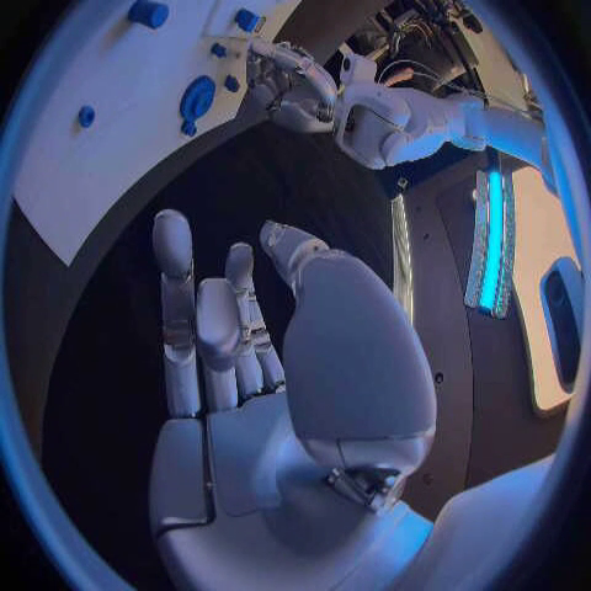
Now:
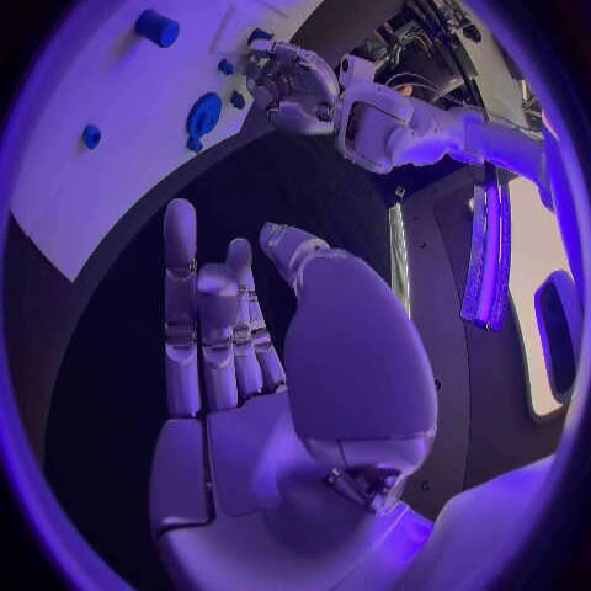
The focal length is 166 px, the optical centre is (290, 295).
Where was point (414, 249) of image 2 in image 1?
[416, 239]
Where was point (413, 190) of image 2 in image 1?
[415, 180]
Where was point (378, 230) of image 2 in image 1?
[380, 221]
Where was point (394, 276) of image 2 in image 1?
[397, 266]
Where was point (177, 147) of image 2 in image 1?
[172, 131]
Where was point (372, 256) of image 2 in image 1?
[374, 247]
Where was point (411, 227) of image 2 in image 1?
[414, 218]
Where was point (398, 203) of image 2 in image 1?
[400, 194]
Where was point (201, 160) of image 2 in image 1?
[196, 146]
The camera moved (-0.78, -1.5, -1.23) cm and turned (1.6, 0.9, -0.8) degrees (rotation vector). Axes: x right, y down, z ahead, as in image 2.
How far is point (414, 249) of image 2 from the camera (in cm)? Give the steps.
In image 1: (416, 239)
Lens distortion: too large to triangulate
Depth by eye ~ 159.8 cm
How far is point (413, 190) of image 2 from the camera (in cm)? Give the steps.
In image 1: (415, 180)
Lens distortion: too large to triangulate
Depth by eye ~ 192.6 cm
